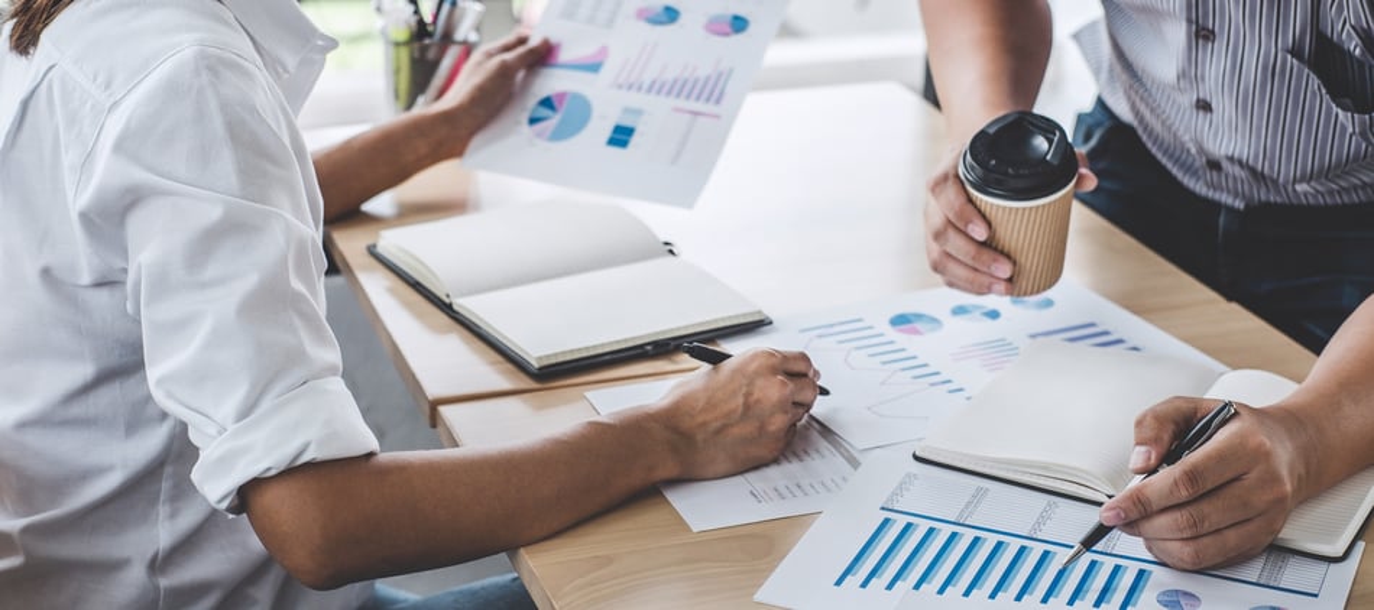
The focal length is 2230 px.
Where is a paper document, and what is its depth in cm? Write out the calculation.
Position in the image: (940, 350)
Opposite edges: (732, 350), (1218, 363)
Size in pixels = sqrt((1218 - 732)^2 + (363 - 350)^2) = 486 px
Real size: about 35.4 cm
Distance from the camera = focal length * real size / size in pixels = 2230 * 35.4 / 486 = 162.4 cm
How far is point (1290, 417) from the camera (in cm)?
139.5
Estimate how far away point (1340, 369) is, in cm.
144.8
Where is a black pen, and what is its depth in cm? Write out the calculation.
Position in the image: (1167, 461)
Opposite edges: (1059, 567), (1231, 402)
Size in pixels = sqrt((1231 - 1059)^2 + (567 - 402)^2) = 238 px
Real size: about 14.5 cm
Distance from the camera = focal length * real size / size in pixels = 2230 * 14.5 / 238 = 135.9 cm
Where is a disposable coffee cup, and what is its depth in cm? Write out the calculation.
Position in the image: (1024, 194)
Opposite edges: (1011, 113), (1039, 292)
Size in pixels = sqrt((1039 - 1011)^2 + (292 - 113)^2) = 181 px
Real size: about 12.2 cm
Distance from the camera = focal length * real size / size in pixels = 2230 * 12.2 / 181 = 150.3 cm
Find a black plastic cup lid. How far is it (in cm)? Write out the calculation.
Position in the image: (1020, 158)
Opposite edges: (959, 162), (1073, 153)
Size in pixels = sqrt((1073 - 959)^2 + (162 - 153)^2) = 114 px
Real size: about 7.7 cm
Distance from the camera = focal length * real size / size in pixels = 2230 * 7.7 / 114 = 150.6 cm
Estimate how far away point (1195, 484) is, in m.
1.32
